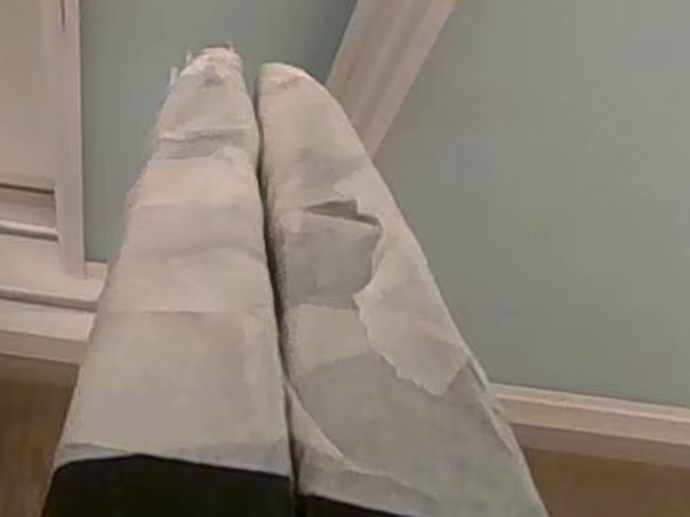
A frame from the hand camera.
### From where this photo was taken, how far away is the spot at pixel (38, 76)?
677 mm

### Which is the more faraway one, the spot at pixel (28, 291) or the spot at pixel (562, 48)?
the spot at pixel (28, 291)

### Can you tell how far the spot at pixel (305, 33) is from the camera?
386 mm

